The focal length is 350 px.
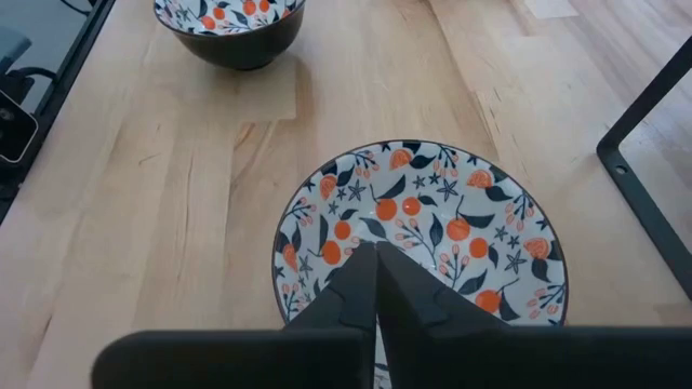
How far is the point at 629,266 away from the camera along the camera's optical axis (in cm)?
19.7

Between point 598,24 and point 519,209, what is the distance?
281 millimetres

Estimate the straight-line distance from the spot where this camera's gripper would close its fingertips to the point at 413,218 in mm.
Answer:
92

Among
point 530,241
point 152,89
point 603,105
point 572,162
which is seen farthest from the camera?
point 152,89

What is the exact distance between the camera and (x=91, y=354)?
0.181 m

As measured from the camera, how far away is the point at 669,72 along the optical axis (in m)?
0.187

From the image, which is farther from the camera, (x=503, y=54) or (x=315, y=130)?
(x=503, y=54)

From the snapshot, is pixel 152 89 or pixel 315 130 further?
pixel 152 89

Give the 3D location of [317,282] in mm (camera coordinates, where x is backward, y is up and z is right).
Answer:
(-171, -41, -13)

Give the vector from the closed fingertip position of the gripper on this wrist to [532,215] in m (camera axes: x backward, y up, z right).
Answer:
(-0.046, 0.010, 0.073)

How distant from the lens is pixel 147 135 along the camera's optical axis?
26.6 cm

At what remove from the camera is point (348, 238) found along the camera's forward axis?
19.1 centimetres

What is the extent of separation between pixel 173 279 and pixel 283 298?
0.100 meters

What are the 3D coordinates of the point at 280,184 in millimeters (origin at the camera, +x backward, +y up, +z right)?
(-237, 9, -42)

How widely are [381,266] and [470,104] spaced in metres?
0.224

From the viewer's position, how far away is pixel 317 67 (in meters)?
0.303

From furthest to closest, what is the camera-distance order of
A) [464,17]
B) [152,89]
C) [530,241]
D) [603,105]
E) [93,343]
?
1. [464,17]
2. [152,89]
3. [603,105]
4. [93,343]
5. [530,241]

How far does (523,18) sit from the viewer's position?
1.090 ft

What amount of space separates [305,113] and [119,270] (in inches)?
6.43

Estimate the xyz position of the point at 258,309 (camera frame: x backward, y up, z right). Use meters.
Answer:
(-0.191, -0.061, -0.046)

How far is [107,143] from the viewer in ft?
0.864

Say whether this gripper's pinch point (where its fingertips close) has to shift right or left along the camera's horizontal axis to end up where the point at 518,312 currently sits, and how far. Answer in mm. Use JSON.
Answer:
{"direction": "right", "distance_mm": 63}

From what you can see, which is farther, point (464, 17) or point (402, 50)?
point (464, 17)

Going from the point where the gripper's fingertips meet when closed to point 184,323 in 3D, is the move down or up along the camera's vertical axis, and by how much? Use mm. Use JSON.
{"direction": "down", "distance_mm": 50}

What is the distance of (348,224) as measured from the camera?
0.191 meters

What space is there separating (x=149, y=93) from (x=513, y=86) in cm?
29.9

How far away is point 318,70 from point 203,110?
100 mm
